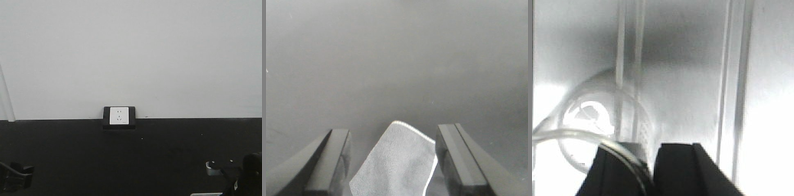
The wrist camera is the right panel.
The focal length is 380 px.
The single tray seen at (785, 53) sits 15.8 centimetres from the camera.
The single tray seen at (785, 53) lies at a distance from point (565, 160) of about 10.2 centimetres.
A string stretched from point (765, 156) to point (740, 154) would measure 1.1 centimetres.
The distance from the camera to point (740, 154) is 16.5 centimetres.
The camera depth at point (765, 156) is 16.6 centimetres.
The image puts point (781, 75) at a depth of 16.0 centimetres.
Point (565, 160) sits 16.0 centimetres from the camera.
